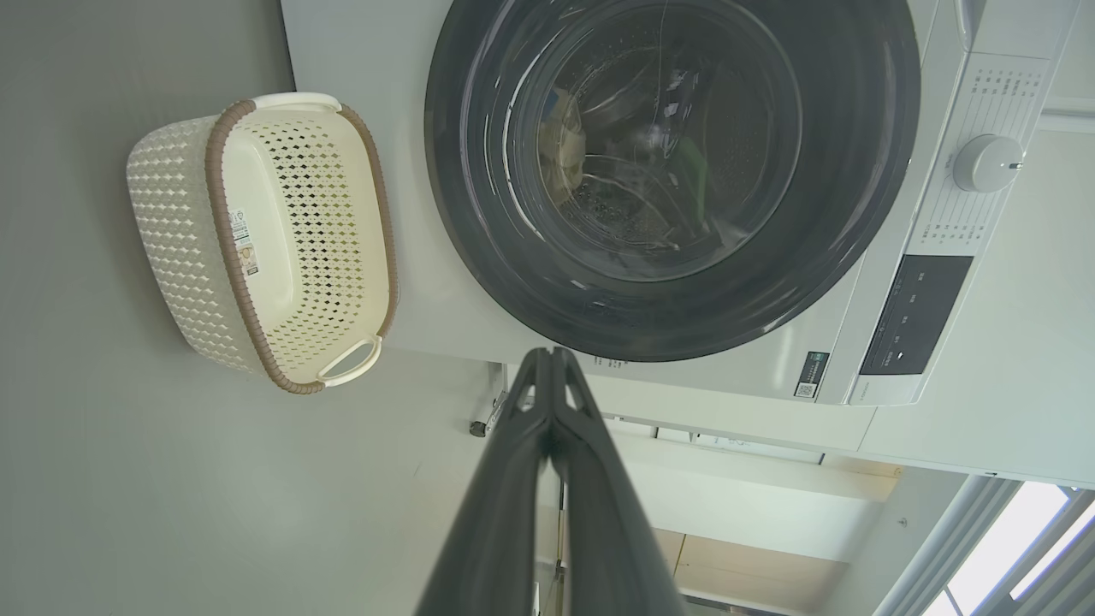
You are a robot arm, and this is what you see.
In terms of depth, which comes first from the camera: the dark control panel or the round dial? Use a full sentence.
Of the dark control panel and the round dial, the one in front from the camera's view is the round dial.

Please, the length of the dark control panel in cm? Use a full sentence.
The physical length of the dark control panel comes to roughly 14.4 cm.

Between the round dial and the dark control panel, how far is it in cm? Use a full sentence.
The actual distance between the dark control panel and the round dial is close to 16.3 cm.

